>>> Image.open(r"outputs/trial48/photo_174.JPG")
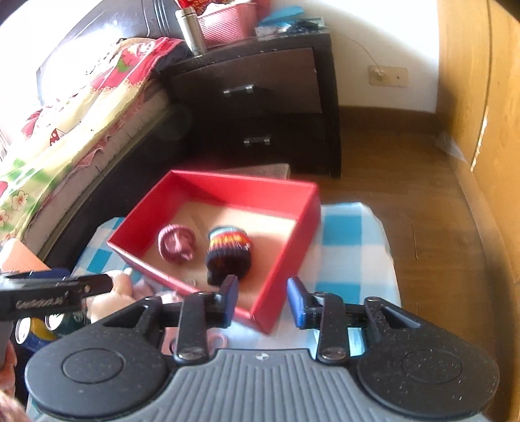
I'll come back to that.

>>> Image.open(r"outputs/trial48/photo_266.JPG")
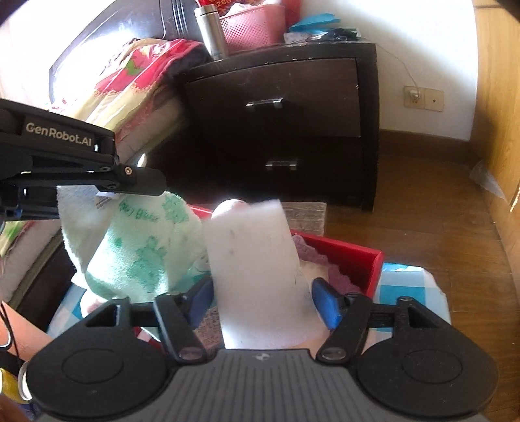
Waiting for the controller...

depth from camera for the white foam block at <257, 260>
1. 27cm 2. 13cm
2. 13cm
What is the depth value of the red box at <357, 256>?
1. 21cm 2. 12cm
1. 21cm
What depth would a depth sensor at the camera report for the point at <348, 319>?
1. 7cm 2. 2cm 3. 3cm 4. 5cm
1. 7cm
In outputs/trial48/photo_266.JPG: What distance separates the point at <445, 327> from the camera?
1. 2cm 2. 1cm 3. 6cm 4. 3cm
3. 6cm
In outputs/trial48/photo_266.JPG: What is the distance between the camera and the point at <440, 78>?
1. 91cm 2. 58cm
2. 58cm
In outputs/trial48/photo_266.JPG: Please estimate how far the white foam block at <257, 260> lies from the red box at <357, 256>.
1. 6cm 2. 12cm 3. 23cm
2. 12cm
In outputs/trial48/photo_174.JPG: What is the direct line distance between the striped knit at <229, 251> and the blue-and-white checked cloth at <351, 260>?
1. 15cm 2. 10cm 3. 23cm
1. 15cm
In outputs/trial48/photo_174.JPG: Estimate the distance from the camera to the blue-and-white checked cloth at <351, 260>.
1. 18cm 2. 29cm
2. 29cm
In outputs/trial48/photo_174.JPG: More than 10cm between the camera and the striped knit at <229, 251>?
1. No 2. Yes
2. Yes
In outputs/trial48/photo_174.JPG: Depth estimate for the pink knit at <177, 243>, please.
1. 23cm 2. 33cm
2. 33cm
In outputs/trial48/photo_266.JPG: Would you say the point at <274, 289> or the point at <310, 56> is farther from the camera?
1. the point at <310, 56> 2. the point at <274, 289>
1. the point at <310, 56>
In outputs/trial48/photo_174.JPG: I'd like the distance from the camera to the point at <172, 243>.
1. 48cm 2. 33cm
2. 33cm
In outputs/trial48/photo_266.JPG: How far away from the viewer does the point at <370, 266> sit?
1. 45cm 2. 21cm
2. 21cm
